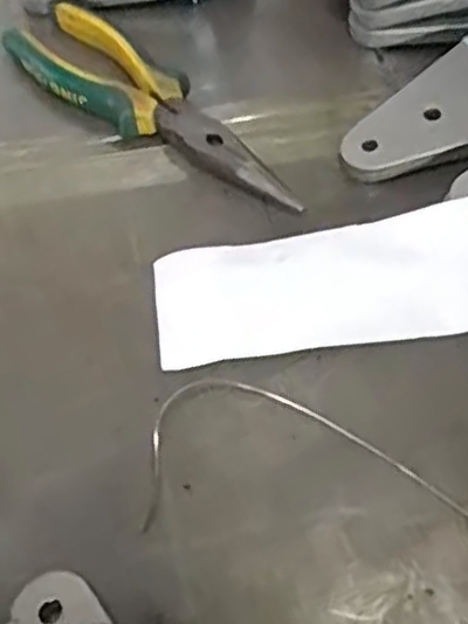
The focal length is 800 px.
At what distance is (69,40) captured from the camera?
46.5 cm

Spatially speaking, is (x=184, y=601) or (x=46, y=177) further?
(x=46, y=177)

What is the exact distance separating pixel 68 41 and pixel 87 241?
15.3 centimetres

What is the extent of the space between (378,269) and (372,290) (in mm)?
11

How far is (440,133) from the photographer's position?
394 millimetres

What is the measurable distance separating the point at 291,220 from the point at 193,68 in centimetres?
13.9

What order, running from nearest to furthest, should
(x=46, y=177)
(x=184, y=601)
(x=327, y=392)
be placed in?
(x=184, y=601), (x=327, y=392), (x=46, y=177)

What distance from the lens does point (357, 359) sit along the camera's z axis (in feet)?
1.120

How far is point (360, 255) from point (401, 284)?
2.4 cm

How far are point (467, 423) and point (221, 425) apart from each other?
3.99 inches

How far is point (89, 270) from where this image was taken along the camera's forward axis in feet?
1.226

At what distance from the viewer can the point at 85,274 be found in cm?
37.3

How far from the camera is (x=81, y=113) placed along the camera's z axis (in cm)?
42.3

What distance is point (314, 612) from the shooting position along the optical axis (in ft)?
0.970

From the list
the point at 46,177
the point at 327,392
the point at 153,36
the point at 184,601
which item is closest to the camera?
the point at 184,601

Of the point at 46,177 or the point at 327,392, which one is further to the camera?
the point at 46,177

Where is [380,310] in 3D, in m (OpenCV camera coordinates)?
(0.064, -0.001, 0.347)

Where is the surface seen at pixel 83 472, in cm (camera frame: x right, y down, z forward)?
(-6.0, 6.4, 32.5)

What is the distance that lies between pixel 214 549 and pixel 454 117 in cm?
23.8

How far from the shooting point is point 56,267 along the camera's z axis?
37.7 centimetres

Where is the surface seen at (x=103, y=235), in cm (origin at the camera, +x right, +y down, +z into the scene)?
(-6.2, -3.7, 38.2)

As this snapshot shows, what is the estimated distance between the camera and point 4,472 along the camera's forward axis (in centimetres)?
33.0

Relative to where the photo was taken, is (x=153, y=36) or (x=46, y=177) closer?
(x=46, y=177)
